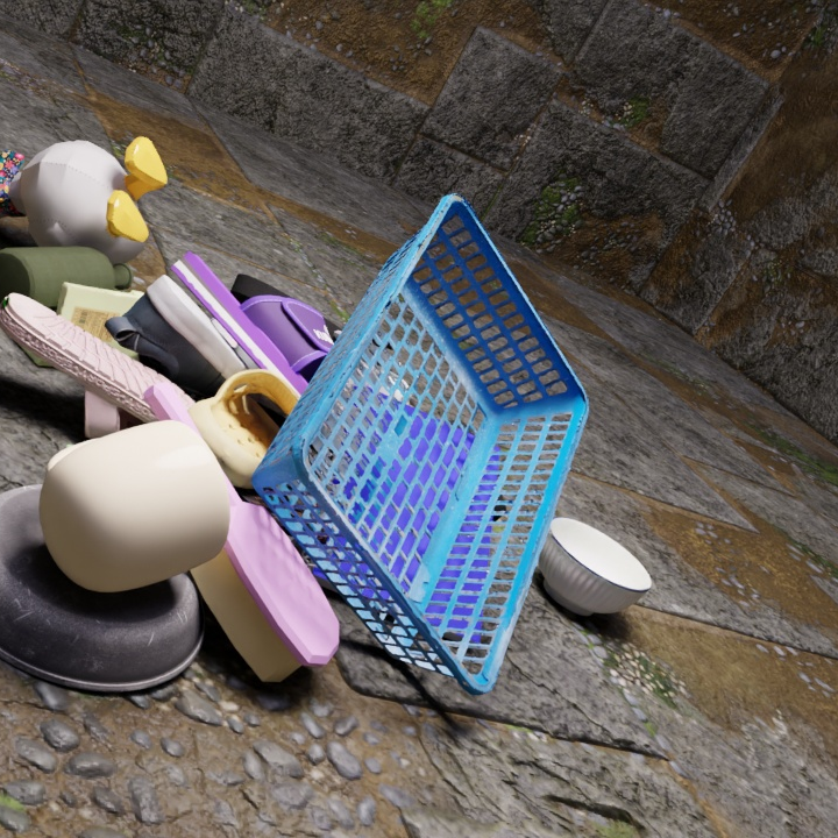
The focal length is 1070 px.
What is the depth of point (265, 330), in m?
1.063
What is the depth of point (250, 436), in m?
0.925
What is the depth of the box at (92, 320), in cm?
108.5
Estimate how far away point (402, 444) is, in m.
0.842
